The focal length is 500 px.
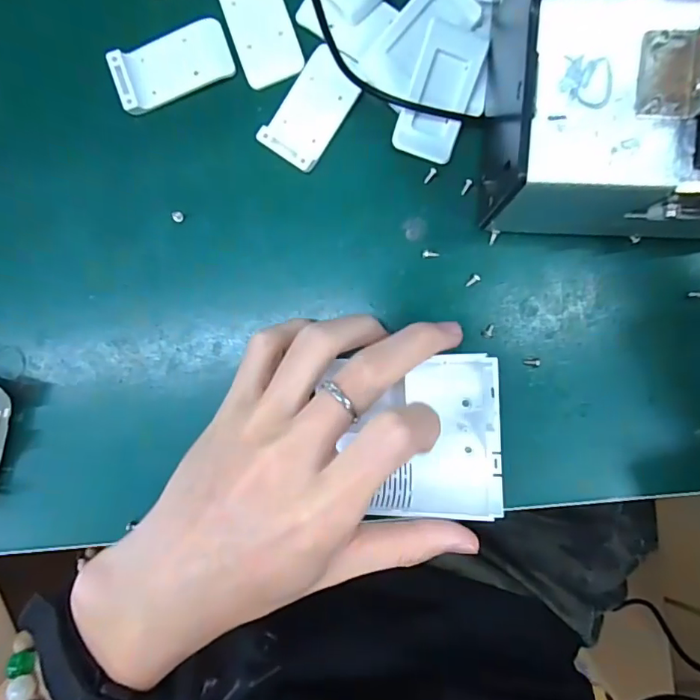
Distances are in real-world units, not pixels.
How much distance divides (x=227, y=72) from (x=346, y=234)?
9.5 cm

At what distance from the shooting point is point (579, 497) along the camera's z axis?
0.750 ft

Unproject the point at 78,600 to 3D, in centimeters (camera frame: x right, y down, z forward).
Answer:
(-10.7, 9.9, 19.8)

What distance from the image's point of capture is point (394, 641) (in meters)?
0.334

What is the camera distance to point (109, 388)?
9.83 inches

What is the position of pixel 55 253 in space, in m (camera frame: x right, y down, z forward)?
(-0.145, -0.047, 0.248)

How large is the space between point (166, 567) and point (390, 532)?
0.287 feet

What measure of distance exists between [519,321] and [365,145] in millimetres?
108

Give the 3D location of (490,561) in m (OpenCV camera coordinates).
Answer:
(0.105, 0.158, 0.376)

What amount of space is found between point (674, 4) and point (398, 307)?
0.462ft

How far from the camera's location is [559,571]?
383 millimetres

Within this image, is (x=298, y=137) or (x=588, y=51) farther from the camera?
(x=298, y=137)

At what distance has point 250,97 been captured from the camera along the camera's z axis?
23.9 centimetres

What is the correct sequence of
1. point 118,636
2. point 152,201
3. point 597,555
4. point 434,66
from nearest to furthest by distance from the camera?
point 118,636
point 434,66
point 152,201
point 597,555

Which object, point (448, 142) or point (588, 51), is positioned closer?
point (588, 51)

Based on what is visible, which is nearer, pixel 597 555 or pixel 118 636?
pixel 118 636

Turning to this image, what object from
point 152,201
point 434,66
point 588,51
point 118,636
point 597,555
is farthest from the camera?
point 597,555

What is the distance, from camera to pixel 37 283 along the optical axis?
250 millimetres

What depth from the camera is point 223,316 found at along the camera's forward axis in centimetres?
24.6

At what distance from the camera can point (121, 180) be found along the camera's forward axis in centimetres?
24.5

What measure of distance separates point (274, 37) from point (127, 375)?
0.577 feet

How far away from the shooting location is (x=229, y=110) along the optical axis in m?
0.241

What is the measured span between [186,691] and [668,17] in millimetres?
294
